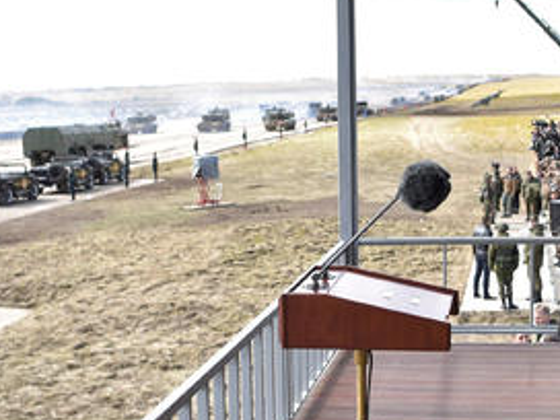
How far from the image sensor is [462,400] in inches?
162

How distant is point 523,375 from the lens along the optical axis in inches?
173

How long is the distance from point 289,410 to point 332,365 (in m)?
0.94

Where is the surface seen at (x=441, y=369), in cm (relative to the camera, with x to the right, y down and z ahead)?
(79, 78, 459)

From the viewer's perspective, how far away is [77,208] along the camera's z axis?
5750 cm

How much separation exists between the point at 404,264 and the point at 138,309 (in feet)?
40.2

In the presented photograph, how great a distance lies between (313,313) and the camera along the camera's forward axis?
1.99m

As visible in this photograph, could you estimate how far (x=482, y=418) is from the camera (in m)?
3.86

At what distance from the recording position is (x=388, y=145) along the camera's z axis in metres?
57.3

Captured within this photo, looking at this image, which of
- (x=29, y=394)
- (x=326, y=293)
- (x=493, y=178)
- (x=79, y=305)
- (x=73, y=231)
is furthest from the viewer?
(x=73, y=231)

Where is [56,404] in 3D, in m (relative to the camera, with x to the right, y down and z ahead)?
(-8.13, 7.14, 36.20)

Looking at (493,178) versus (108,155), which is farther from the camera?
(108,155)

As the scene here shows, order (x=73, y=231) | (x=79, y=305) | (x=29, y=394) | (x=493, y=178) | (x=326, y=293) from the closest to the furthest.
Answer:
(x=326, y=293) → (x=493, y=178) → (x=29, y=394) → (x=79, y=305) → (x=73, y=231)

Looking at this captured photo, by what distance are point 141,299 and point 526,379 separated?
42.1 metres

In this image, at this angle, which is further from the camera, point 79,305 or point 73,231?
point 73,231

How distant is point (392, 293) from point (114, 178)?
4945 cm

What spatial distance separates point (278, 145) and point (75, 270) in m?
34.7

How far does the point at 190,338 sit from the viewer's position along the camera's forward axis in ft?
138

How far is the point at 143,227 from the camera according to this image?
54990mm

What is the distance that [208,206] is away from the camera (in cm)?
5849

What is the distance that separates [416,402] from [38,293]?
42529 mm

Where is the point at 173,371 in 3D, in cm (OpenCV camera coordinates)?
(-399, 616, 3701)

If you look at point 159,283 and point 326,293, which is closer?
point 326,293
